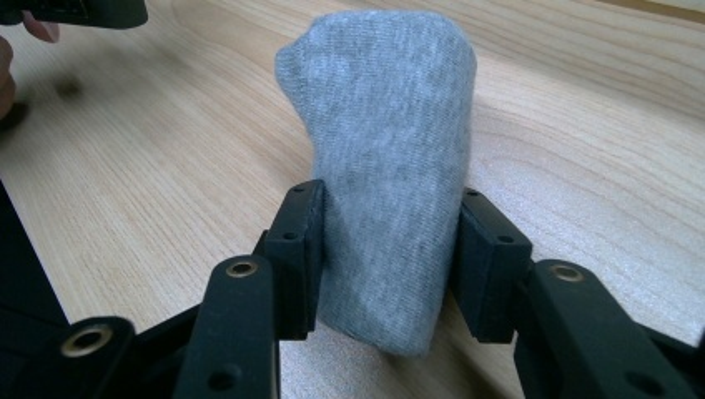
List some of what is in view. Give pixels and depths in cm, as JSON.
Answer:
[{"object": "sock", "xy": [386, 167], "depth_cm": 8.1}]

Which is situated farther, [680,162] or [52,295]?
[52,295]

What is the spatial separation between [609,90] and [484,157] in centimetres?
4.7

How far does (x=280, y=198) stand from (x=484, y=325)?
0.085m

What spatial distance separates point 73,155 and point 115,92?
0.136 feet

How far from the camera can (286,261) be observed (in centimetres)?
6.9

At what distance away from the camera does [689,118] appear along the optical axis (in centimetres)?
10.8

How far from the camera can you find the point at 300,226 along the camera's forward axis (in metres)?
0.073

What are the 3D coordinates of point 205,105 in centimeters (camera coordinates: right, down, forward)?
(-6.9, -4.5, 17.1)

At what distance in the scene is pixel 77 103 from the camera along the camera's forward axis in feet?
0.654

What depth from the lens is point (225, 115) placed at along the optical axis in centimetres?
16.4

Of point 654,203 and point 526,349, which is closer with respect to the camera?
point 526,349

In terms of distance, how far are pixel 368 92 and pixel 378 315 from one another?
0.166 ft

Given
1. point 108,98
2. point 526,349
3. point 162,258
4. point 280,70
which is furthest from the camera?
point 108,98

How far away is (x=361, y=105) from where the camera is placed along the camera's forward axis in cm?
8.5

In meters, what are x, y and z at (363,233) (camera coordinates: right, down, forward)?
(0.003, 0.008, 0.083)

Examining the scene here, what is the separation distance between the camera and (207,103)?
0.171 metres

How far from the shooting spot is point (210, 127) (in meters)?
0.163
